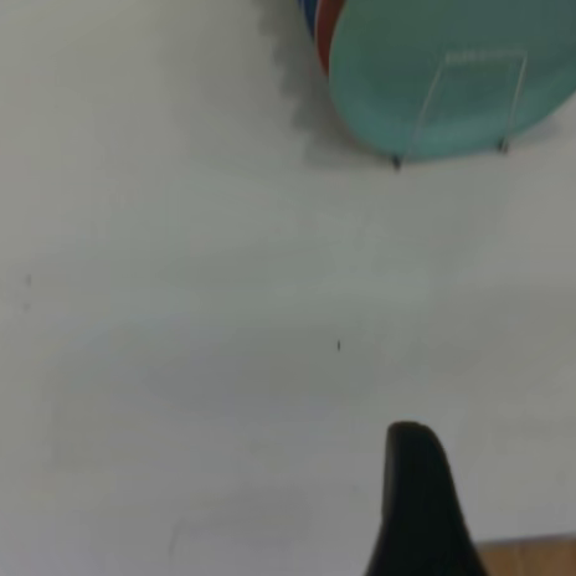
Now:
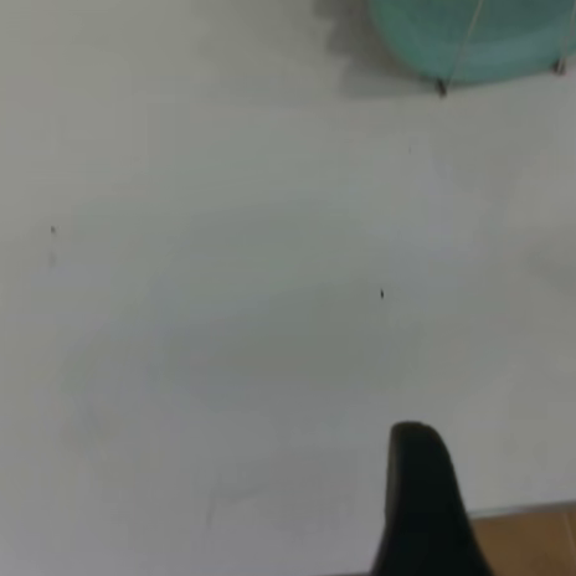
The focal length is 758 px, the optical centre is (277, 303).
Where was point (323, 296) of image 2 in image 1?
[289, 353]
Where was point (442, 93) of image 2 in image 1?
[397, 168]
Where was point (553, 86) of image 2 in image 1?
[497, 163]
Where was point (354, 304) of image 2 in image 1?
[318, 361]
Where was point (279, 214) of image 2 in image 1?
[249, 276]
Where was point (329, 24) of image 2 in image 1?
[295, 103]
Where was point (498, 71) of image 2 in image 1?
[448, 149]
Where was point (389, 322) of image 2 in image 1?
[350, 378]
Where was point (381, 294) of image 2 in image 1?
[343, 352]
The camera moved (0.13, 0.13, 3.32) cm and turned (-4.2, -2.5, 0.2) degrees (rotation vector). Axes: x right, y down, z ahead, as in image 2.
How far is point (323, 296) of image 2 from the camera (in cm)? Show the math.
Same point in image 1: (289, 353)
Lens distortion: small
Without the rotation = (289, 353) rotated by (4.2, 2.5, -0.2) degrees = (322, 297)
Parallax in x = 322 - 323 = -1 px, too small to triangulate
Estimated depth ≈ 46.6 cm
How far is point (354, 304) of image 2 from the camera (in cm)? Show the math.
Same point in image 1: (318, 361)
Lens distortion: small
Without the rotation = (318, 361) rotated by (4.2, 2.5, -0.2) degrees = (351, 305)
Parallax in x = 351 - 354 = -3 px, too small to triangulate
Estimated depth ≈ 46.3 cm
